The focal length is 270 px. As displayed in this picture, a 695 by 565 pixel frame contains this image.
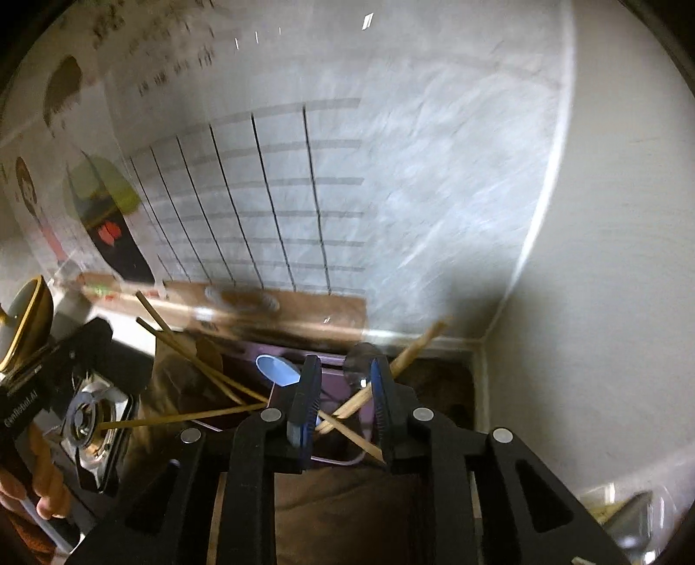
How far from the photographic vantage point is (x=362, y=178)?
0.19 meters

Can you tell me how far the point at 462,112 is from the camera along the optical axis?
132mm

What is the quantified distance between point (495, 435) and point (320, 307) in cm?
26.1

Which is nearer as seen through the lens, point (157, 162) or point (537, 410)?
point (537, 410)

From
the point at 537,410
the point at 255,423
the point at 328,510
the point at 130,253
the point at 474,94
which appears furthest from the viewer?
the point at 130,253

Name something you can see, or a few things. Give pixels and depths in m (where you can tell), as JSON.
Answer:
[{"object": "brown cloth", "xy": [339, 513], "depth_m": 0.223}, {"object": "gas burner", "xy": [87, 422]}, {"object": "light blue spoon", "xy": [278, 370], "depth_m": 0.225}, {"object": "purple container", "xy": [334, 374], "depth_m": 0.233}]

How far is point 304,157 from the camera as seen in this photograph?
180 millimetres

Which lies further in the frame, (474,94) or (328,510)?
(328,510)

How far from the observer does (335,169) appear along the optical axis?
0.605ft

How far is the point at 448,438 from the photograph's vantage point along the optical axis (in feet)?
0.21

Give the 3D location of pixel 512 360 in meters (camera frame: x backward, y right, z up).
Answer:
(-0.214, 0.158, -0.062)

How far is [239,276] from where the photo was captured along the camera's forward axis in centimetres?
30.0

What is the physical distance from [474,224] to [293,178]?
0.15 metres

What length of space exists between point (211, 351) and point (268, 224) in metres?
0.15

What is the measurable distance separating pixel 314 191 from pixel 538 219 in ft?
0.61

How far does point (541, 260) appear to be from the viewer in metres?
0.17

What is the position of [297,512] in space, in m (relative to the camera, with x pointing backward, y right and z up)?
(-0.225, -0.056, -0.245)

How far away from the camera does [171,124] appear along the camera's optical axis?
0.16 m
